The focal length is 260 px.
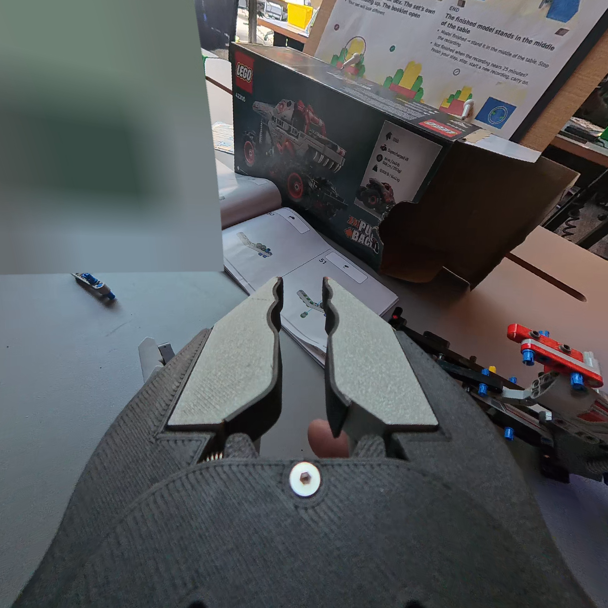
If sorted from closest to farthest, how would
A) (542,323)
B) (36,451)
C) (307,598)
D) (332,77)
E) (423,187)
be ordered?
(307,598)
(36,451)
(423,187)
(332,77)
(542,323)

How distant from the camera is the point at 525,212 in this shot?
24.4 centimetres

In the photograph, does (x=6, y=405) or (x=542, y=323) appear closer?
(x=6, y=405)

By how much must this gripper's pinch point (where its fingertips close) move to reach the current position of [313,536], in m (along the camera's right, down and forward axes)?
(0.002, 0.053, -0.110)

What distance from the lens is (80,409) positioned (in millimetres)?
165

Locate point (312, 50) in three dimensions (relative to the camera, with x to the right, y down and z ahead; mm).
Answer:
(11, -361, 363)

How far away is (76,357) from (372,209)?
28.3cm

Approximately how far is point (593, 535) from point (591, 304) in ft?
0.974

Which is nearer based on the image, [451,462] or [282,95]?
[451,462]

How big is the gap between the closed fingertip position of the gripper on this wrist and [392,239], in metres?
0.222

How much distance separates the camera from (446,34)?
0.963 feet

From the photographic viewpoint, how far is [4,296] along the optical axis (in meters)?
0.202

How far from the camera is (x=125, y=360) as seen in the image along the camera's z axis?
0.189m

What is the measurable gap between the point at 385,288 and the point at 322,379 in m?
0.135

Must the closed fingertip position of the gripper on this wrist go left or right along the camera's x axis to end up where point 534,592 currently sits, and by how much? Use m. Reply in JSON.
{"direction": "right", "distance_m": 0.034}

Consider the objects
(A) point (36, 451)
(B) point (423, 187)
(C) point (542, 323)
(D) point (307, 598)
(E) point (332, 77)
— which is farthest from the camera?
(C) point (542, 323)

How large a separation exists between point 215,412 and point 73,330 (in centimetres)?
20.1

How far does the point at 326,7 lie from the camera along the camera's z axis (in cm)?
34.4

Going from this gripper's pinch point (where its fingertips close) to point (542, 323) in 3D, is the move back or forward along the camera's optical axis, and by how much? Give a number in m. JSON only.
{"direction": "forward", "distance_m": 0.147}

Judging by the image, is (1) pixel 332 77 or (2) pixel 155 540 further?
(1) pixel 332 77

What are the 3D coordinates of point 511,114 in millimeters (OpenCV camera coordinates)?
(229, -209, 282)

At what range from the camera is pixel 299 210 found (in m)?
0.333

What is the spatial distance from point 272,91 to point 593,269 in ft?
1.757

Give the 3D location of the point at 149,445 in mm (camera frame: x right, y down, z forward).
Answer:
(-36, 33, 59)

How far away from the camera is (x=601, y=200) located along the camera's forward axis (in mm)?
2553

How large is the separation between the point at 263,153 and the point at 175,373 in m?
0.324

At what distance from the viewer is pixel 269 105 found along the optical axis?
0.918ft
